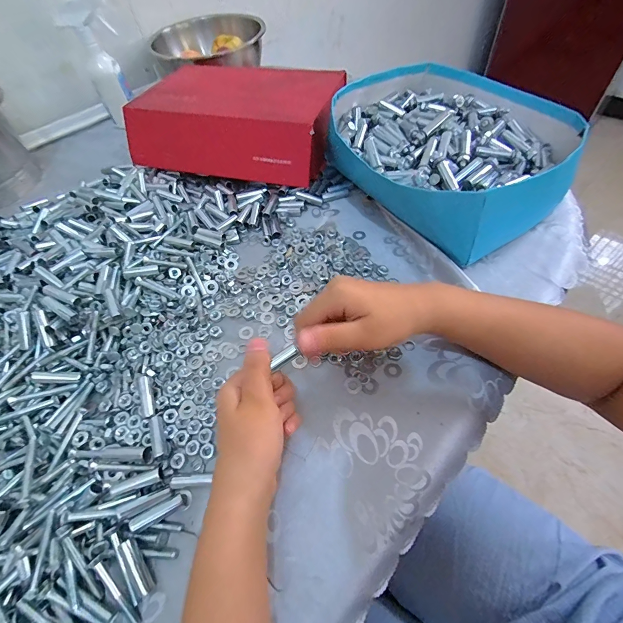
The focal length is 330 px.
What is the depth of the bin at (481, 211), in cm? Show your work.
Edges: (356, 80), (542, 221)
True span ≈ 31.2 cm
Span in pixels = sqrt((542 - 356)^2 + (221 - 80)^2) = 233 px
Distance = focal length * true span / span in pixels = 330 * 31.2 / 233 = 44.2 cm
